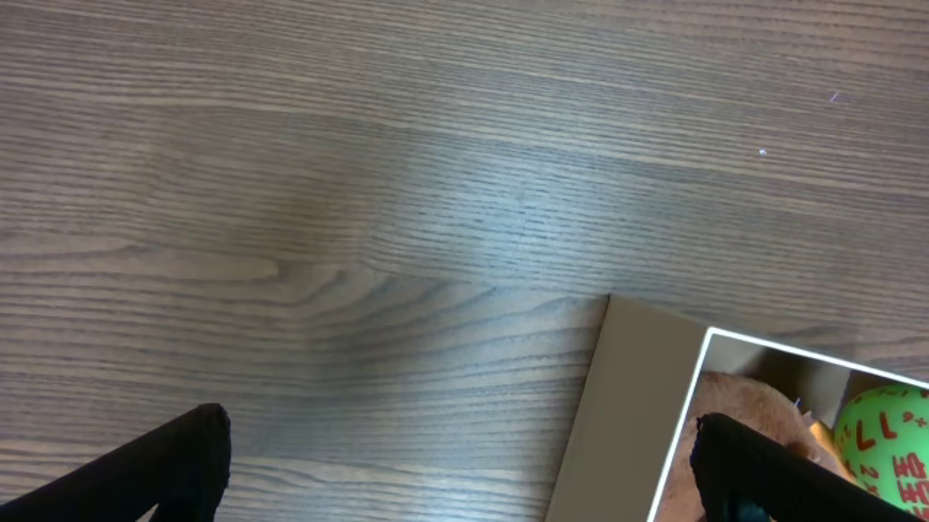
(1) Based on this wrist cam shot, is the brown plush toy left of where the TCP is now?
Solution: No
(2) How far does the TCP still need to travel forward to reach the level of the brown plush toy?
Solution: 11.5 cm from the fingertips.
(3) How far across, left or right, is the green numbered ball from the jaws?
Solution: Roughly 20.3 cm to the right for the green numbered ball.
